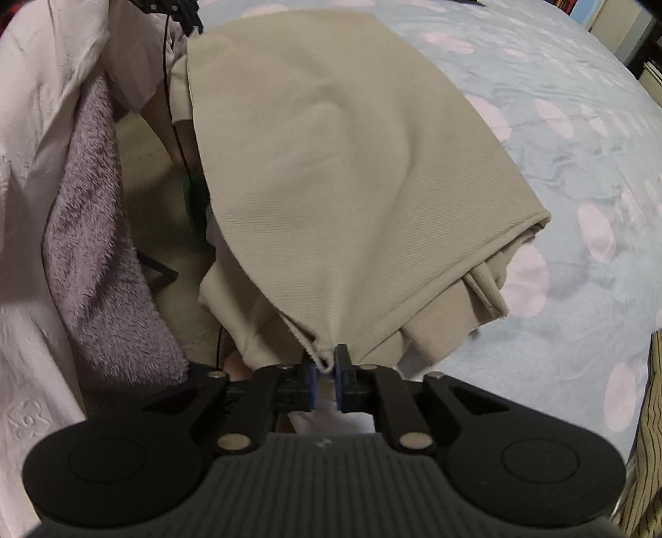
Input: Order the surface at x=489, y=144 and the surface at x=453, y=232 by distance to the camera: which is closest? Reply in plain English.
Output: That's the surface at x=453, y=232.
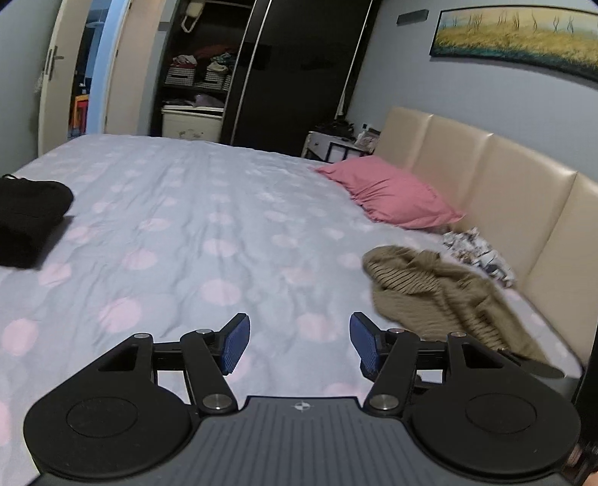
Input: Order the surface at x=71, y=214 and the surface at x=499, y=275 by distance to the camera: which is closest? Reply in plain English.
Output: That's the surface at x=71, y=214.
